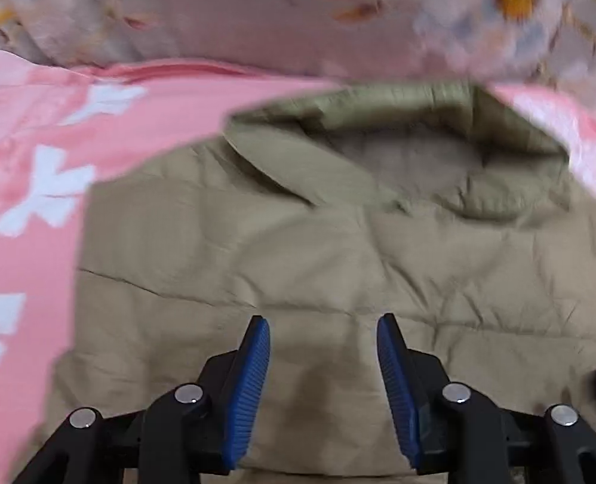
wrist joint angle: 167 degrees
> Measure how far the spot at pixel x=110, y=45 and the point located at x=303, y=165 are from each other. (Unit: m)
0.357 m
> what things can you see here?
an olive-tan garment, pink and white fabric, floral fabric, gripper fingers
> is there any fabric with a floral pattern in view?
yes, along the top
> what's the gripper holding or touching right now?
it doesn't look like it's holding anything, the fingers are open.
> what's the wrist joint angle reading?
167 degrees
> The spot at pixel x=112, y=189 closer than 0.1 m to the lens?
no
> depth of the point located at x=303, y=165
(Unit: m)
0.247 m
